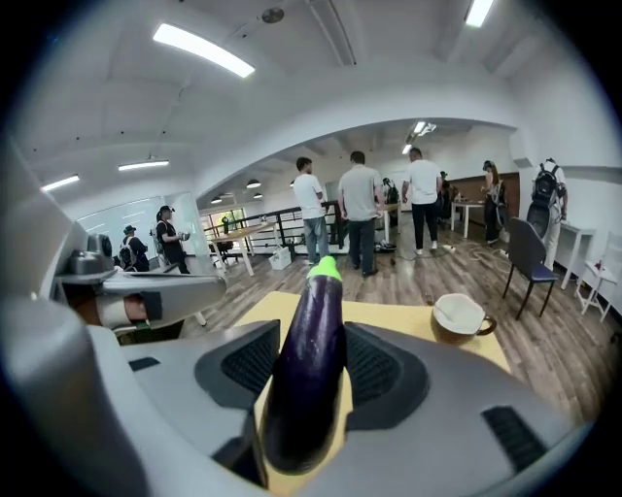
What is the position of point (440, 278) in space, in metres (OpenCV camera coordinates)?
(1.515, 0.344, 1.413)

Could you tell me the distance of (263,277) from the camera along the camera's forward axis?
2378 millimetres

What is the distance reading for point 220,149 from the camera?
116.97 inches

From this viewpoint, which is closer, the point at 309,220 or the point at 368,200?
the point at 368,200

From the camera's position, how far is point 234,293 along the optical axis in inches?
78.78

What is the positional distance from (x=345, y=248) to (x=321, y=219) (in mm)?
859

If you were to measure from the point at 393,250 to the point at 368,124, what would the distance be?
2152mm

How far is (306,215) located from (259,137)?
213.8 centimetres

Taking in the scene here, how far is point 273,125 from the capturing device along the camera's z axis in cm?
234.0

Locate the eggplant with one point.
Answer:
(307, 359)

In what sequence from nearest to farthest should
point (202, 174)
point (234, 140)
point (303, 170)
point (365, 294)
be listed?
point (365, 294), point (303, 170), point (234, 140), point (202, 174)

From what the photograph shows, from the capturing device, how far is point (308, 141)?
2289 millimetres

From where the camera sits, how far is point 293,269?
2470mm

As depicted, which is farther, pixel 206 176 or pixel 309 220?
pixel 206 176

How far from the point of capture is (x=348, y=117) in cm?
187.8

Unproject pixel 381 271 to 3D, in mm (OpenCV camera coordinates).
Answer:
(908, 295, 1855)

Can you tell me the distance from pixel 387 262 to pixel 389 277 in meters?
0.447

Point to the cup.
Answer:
(459,314)

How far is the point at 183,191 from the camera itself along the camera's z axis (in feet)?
11.786
